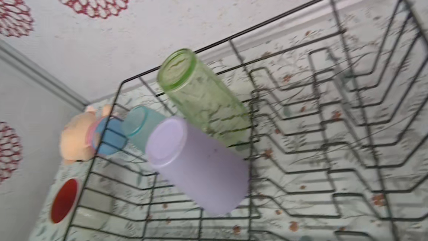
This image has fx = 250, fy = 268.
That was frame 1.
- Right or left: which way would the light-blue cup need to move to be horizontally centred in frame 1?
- right
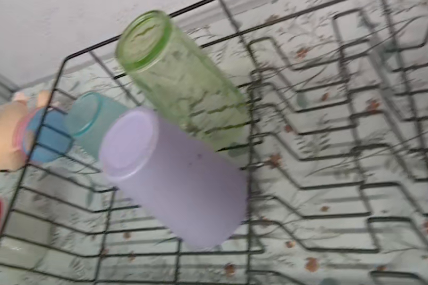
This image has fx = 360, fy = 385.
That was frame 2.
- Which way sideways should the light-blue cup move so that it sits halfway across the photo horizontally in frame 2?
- right
